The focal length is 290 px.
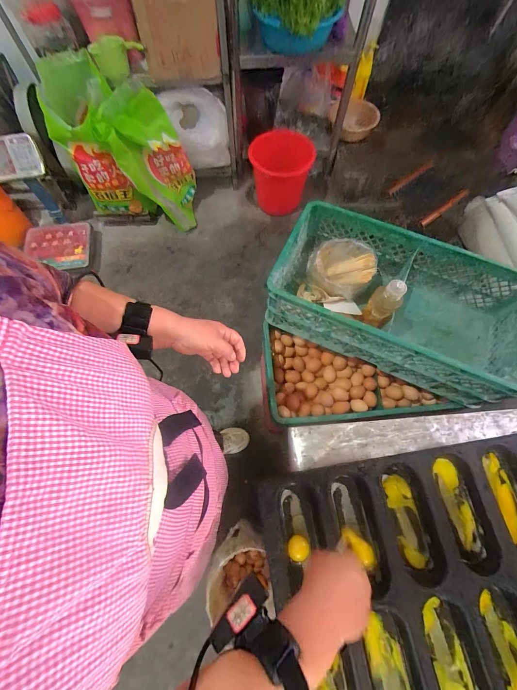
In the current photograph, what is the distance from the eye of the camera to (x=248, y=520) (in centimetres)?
101.4

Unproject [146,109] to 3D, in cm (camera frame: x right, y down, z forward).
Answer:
(-46.2, -97.3, 117.8)

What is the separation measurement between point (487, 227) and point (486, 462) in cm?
158.1

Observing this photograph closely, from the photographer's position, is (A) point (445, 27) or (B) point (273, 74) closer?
(B) point (273, 74)

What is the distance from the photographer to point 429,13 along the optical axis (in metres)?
1.604

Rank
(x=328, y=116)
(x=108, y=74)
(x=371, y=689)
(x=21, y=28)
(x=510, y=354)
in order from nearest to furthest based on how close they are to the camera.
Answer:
(x=371, y=689) → (x=510, y=354) → (x=21, y=28) → (x=108, y=74) → (x=328, y=116)

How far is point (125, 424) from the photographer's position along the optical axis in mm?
260

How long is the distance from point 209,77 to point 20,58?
818 mm

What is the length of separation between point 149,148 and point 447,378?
147.5 centimetres

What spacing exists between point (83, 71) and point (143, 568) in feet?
4.888

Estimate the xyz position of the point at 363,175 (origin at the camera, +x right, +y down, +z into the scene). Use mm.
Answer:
(605, -977, 1642)

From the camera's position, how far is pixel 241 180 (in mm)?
1750

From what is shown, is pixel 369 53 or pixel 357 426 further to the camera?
pixel 369 53

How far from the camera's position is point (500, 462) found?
544 mm

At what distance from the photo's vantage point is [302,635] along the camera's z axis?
28.7cm

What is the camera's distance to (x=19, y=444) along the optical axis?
0.607ft

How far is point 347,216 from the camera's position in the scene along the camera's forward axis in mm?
809

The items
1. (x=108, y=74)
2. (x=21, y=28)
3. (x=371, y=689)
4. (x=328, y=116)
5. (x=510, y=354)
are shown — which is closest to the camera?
(x=371, y=689)

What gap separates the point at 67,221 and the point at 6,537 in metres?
1.915

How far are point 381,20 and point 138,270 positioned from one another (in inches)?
74.38

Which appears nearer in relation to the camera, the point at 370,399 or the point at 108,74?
the point at 370,399

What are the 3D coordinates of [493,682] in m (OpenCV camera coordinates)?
(0.344, 0.493, 0.417)

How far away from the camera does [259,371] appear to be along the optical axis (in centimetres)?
133.9
